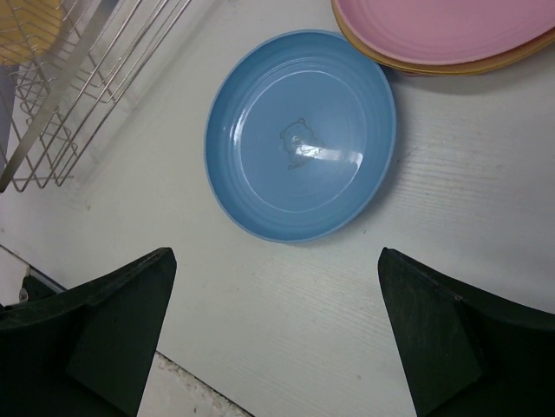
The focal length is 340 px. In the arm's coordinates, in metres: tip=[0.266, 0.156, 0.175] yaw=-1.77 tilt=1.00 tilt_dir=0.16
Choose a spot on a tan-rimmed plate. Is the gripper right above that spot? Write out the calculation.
Tan-rimmed plate: at (494, 62)
Where the gripper would land: (373, 239)
Gap right in the picture ≈ 0.093 m
Gap up in the picture ≈ 0.121 m
Picture right, in the arm's axes = (cos(yaw), sin(yaw)) = (cos(-1.77), sin(-1.77)) = (-0.198, -0.980)
Picture up, in the arm's axes = (-sin(yaw), cos(yaw)) = (0.980, -0.198)
Move = gap right · picture right + gap up · picture up = 0.093 · (-0.198, -0.980) + 0.121 · (0.980, -0.198) = (0.100, -0.115) m
New position = tip + move = (0.266, 0.156) + (0.100, -0.115) = (0.366, 0.041) m
Length of the move = √(0.100² + (-0.115)²) = 0.152 m
Lined up (within 0.02 m)? 0.152 ≥ 0.02, so no
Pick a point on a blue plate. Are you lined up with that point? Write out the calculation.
Blue plate: at (301, 125)
Where the gripper would land: (373, 239)
Gap right in the picture ≈ -0.066 m
Gap up in the picture ≈ 0.109 m
Picture right, in the arm's axes = (cos(yaw), sin(yaw)) = (cos(-1.77), sin(-1.77)) = (-0.198, -0.980)
Picture up, in the arm's axes = (-sin(yaw), cos(yaw)) = (0.980, -0.198)
Move = gap right · picture right + gap up · picture up = -0.066 · (-0.198, -0.980) + 0.109 · (0.980, -0.198) = (0.120, 0.043) m
New position = tip + move = (0.266, 0.156) + (0.120, 0.043) = (0.386, 0.199) m
Length of the move = √(0.120² + 0.043²) = 0.127 m
Lined up (within 0.02 m)? 0.127 ≥ 0.02, so no
